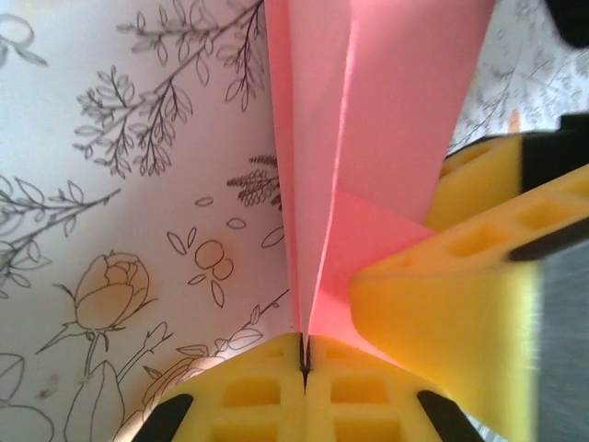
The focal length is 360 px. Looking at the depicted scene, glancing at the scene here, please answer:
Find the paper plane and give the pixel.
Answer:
[368, 138]

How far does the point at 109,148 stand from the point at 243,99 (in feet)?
0.131

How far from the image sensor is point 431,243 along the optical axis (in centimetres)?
7.7

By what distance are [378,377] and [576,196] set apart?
0.050 metres

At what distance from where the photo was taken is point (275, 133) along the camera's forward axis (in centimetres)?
11.2

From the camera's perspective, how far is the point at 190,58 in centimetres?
9.3

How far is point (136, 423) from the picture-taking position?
0.092 metres

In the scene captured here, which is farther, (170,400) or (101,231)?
(101,231)

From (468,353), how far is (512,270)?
1.9 cm

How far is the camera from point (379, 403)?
2.68 inches

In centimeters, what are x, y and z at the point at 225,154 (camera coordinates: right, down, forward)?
(-2.1, -1.9, 10.2)

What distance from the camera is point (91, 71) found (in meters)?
0.079

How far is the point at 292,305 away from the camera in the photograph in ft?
0.402

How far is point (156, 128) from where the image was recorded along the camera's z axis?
3.51 inches

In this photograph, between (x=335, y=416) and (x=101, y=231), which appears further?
(x=101, y=231)

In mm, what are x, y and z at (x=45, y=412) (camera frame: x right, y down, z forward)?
(-56, 42, 79)

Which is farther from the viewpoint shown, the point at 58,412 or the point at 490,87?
the point at 490,87

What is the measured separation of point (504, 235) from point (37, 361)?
9.9 cm
